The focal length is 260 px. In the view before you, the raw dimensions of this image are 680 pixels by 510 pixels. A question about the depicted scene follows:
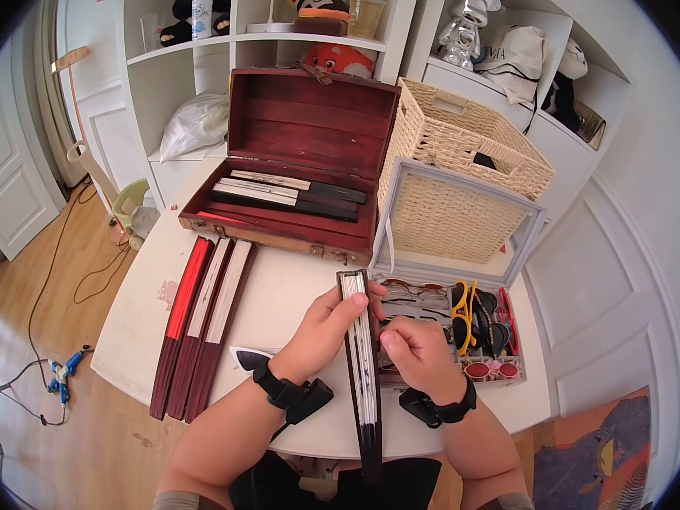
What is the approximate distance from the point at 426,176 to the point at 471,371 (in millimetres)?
330

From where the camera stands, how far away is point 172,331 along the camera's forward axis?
336mm

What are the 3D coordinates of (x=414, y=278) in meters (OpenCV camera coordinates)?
(0.134, 0.042, 0.458)

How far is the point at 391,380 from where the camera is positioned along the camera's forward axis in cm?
34.0

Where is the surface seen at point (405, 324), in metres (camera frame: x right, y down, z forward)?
(0.072, 0.075, 0.273)

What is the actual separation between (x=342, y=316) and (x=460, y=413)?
0.202 m

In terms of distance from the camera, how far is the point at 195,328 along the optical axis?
1.150 feet

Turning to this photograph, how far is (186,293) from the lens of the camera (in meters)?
0.375

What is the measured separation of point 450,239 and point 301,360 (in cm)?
39.5

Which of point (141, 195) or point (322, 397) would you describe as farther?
point (141, 195)

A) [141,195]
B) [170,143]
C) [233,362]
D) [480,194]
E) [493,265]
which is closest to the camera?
[233,362]

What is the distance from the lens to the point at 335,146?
2.003 ft

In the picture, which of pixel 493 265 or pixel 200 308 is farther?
pixel 493 265

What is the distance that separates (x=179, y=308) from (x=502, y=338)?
55.8cm

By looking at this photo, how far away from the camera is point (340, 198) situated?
1.931 feet

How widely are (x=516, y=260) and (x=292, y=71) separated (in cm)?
61.0

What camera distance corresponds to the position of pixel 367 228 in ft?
1.805

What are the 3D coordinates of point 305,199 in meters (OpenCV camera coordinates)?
(-0.074, -0.121, 0.555)

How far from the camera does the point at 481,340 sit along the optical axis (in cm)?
41.3

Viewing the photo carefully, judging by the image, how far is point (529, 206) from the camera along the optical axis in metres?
0.384

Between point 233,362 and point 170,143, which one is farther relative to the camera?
point 170,143

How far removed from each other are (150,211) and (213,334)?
1.227 meters

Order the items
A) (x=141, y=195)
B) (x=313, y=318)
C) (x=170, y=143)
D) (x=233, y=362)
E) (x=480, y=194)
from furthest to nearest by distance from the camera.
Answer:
(x=141, y=195), (x=170, y=143), (x=480, y=194), (x=233, y=362), (x=313, y=318)
